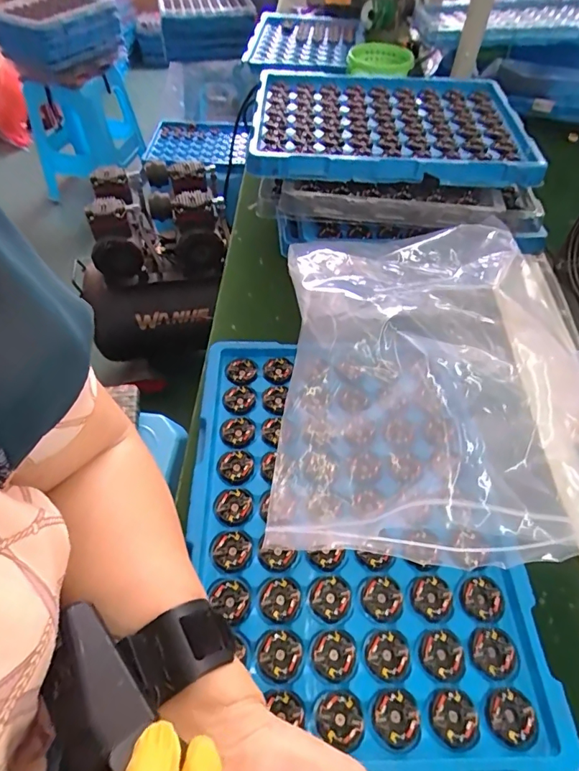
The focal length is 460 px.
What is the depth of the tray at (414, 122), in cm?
67.9
